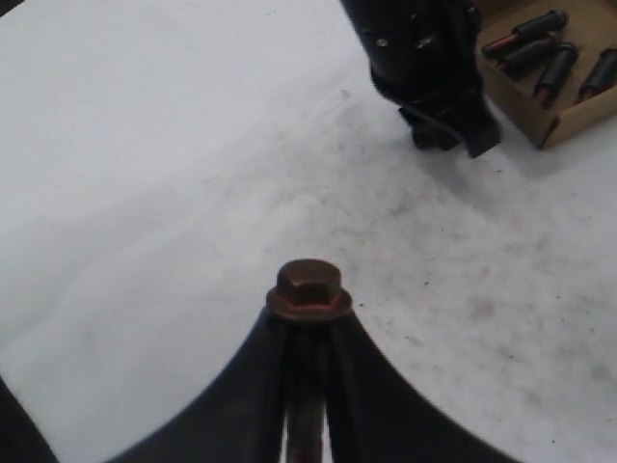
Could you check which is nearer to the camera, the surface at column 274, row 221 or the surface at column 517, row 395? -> surface at column 517, row 395
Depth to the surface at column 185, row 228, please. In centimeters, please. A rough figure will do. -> 39
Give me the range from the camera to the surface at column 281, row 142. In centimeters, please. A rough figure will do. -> 41
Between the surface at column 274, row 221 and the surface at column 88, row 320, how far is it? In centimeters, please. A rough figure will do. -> 16
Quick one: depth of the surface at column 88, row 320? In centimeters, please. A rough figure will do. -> 36
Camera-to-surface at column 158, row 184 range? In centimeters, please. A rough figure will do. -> 41
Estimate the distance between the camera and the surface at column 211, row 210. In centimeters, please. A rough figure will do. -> 39
